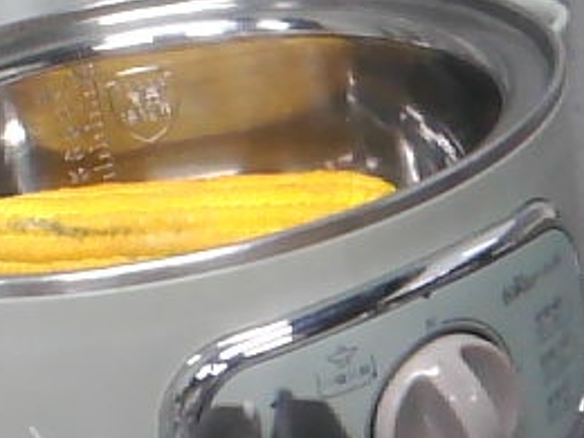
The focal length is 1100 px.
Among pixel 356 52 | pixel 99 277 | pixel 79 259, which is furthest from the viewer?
pixel 356 52

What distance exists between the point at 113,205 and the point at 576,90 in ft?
1.246

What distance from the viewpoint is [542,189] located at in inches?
11.15

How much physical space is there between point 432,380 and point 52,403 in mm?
84

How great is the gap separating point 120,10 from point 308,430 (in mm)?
346

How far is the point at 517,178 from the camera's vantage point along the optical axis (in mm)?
277

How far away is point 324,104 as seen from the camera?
0.418 m

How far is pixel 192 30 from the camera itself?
0.429 m

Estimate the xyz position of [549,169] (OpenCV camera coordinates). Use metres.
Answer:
(0.066, -0.013, 0.289)

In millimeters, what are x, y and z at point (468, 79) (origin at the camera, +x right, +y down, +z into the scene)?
(57, -45, 360)

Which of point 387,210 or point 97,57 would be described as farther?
point 97,57

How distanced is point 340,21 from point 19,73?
0.400 feet

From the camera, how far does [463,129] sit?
0.360 metres

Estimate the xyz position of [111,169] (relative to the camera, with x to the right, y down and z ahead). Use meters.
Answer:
(-0.071, -0.019, 0.433)

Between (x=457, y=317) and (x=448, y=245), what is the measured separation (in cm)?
1.7

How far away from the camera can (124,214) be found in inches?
14.88

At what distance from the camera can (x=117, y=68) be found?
42.7 centimetres

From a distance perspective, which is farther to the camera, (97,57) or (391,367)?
(97,57)

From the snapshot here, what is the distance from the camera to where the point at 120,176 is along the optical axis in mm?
434

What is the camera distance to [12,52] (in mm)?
415

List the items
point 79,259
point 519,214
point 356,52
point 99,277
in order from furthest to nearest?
point 356,52 → point 79,259 → point 519,214 → point 99,277

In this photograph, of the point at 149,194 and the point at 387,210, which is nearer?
the point at 387,210

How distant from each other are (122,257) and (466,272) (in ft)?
0.482
